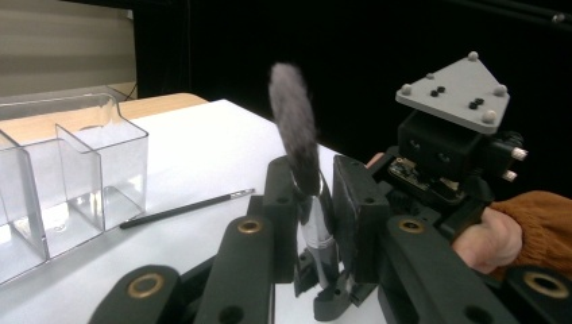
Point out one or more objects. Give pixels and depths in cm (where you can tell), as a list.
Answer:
- organiser (73,182): 20.2 cm
- bristles (294,110)

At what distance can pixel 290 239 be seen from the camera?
7.5 centimetres

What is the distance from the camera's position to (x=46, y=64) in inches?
47.22

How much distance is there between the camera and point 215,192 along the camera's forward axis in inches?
13.30

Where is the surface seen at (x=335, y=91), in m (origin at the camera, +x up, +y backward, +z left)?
(0.234, -0.970, -0.167)

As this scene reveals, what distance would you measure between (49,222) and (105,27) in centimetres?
146.3

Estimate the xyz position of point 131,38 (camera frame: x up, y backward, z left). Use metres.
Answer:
(0.616, -1.450, 0.768)

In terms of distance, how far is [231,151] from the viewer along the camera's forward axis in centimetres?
42.5

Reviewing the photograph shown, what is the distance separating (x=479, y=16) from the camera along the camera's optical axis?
0.754m

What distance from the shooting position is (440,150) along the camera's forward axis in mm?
164

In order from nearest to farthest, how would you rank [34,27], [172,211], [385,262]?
[385,262] → [172,211] → [34,27]

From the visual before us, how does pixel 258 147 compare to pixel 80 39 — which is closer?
pixel 258 147

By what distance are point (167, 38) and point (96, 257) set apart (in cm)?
115.9

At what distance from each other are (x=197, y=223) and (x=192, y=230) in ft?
0.034

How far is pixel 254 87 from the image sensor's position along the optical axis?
3.725ft

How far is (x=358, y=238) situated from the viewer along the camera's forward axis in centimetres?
7.4

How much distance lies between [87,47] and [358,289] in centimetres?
158.9
